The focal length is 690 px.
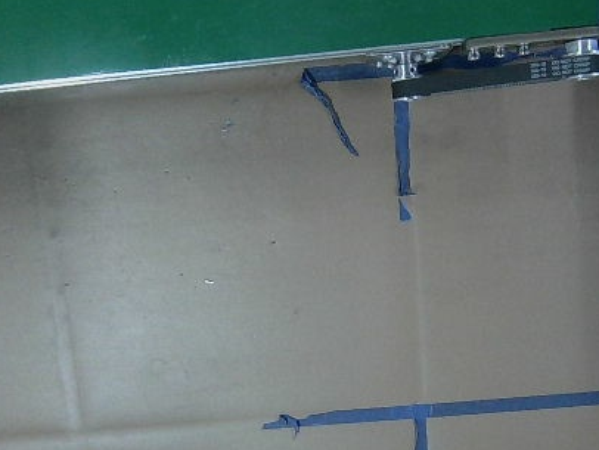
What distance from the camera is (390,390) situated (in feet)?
1.58

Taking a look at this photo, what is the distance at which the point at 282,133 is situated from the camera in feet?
1.55

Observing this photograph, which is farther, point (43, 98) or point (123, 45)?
point (43, 98)

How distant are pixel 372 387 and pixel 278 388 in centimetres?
6.8

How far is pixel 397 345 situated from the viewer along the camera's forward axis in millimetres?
479

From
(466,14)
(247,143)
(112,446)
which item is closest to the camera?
(466,14)

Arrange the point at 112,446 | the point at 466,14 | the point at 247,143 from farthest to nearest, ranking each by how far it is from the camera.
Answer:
the point at 112,446 → the point at 247,143 → the point at 466,14

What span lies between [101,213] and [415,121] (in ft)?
0.73

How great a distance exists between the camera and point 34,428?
50.9 cm

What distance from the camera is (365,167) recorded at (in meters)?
0.47

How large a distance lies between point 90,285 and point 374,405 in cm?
21.7

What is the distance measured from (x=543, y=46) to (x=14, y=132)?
347mm

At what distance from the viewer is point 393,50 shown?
1.276ft

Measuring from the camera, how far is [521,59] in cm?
39.8

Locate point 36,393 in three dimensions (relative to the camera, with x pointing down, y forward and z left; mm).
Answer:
(121, 506, 188)

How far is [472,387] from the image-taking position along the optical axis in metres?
0.48

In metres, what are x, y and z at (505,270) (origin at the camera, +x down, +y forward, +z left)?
(0.032, 0.467, -0.143)

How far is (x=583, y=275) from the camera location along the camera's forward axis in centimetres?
46.3

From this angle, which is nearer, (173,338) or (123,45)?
(123,45)

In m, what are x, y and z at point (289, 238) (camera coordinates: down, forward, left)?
(0.009, 0.478, 0.006)

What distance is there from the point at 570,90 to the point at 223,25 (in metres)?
0.23

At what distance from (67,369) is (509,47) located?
14.50 inches

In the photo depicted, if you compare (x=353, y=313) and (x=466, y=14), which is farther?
(x=353, y=313)
